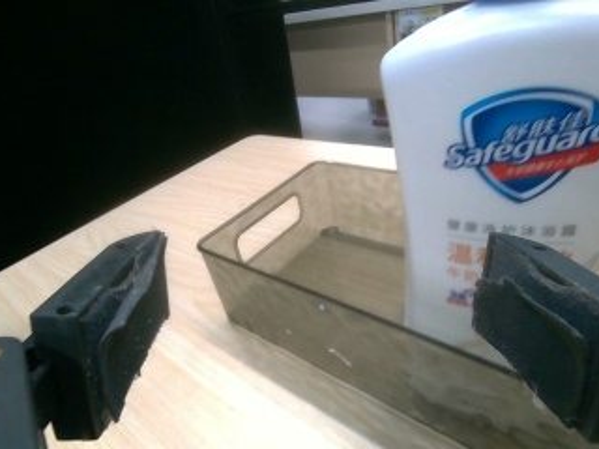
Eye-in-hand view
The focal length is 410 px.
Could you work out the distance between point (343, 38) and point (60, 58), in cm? About 113.5 centimetres apart.
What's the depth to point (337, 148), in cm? That's 60.1 centimetres.
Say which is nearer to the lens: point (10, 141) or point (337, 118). point (10, 141)
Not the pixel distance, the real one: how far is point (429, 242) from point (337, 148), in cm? Close to 43.9 centimetres.
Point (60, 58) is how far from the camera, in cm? Maybe 117.7 centimetres.
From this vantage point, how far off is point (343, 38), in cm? Close to 178.6 centimetres.
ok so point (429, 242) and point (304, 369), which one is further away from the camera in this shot My answer is point (304, 369).
